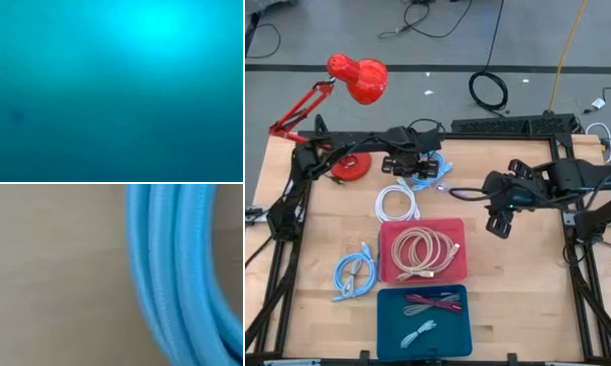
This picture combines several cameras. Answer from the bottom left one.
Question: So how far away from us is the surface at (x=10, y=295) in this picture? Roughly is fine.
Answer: 10 centimeters.

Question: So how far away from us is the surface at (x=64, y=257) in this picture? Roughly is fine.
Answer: 10 centimeters.

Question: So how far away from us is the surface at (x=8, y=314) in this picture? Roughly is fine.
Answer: 11 centimeters.

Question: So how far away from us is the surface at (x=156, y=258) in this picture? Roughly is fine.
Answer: 9 centimeters.

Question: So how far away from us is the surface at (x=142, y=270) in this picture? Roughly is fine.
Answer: 9 centimeters.

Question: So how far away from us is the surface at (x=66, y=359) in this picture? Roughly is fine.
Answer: 11 centimeters.

